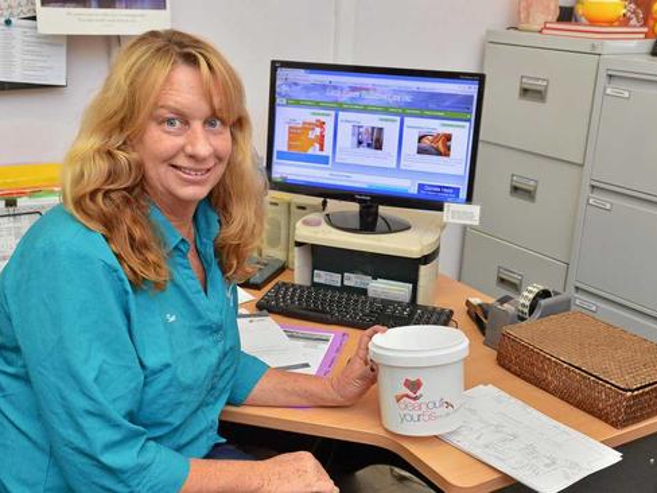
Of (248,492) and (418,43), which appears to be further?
(418,43)

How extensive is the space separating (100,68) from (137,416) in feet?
3.52

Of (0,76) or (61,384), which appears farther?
(0,76)

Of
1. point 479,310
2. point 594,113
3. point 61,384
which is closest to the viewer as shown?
point 61,384

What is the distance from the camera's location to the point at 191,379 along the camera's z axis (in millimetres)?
1330

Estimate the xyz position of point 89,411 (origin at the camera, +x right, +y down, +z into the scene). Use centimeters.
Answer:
(-34, 23, 115)

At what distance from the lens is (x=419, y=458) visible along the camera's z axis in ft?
4.26

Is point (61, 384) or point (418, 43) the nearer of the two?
point (61, 384)

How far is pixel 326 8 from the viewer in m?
2.41

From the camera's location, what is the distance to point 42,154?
2.02 m

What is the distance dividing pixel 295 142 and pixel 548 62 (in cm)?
98

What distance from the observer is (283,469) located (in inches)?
51.3

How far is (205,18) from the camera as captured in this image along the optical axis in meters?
2.20

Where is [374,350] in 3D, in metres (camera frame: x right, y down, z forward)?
(0.07, 0.17, 1.31)

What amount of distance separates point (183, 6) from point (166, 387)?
1.21 m

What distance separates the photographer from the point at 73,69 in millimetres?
1997

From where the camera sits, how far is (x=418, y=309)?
179cm

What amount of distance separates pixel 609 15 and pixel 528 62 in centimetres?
28

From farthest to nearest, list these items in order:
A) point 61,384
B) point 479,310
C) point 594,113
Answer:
point 594,113 > point 479,310 > point 61,384

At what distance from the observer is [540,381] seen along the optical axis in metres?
1.50

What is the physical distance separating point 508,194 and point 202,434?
164 cm

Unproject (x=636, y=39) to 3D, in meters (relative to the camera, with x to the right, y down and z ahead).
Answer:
(0.93, -0.63, 2.47)

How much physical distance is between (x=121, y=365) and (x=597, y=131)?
1709 mm
